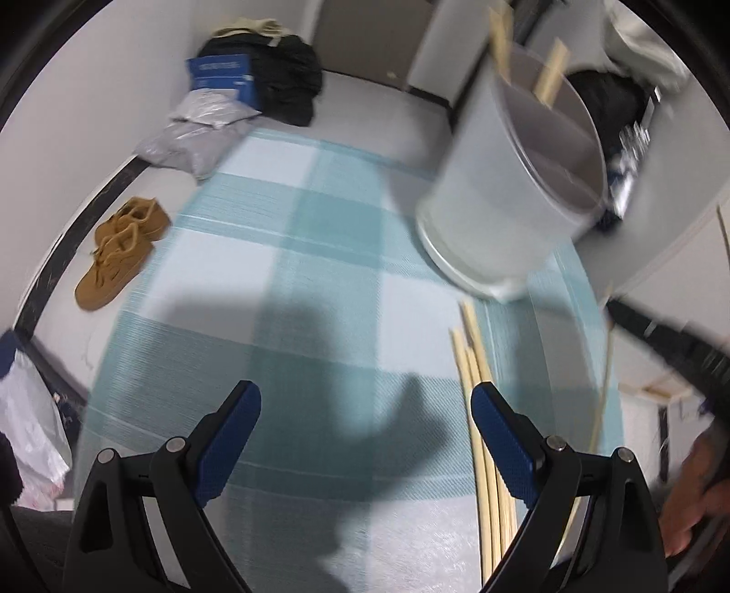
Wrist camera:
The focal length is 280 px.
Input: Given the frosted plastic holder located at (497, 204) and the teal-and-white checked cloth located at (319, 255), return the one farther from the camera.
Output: The teal-and-white checked cloth.
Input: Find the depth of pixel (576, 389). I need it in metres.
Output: 0.194 metres.
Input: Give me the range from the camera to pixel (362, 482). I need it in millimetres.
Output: 123 millimetres.
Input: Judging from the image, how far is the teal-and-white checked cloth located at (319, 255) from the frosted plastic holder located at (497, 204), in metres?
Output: 0.119 metres.
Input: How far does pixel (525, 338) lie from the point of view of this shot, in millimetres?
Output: 204 millimetres.
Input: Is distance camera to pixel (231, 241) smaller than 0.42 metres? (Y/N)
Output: Y.
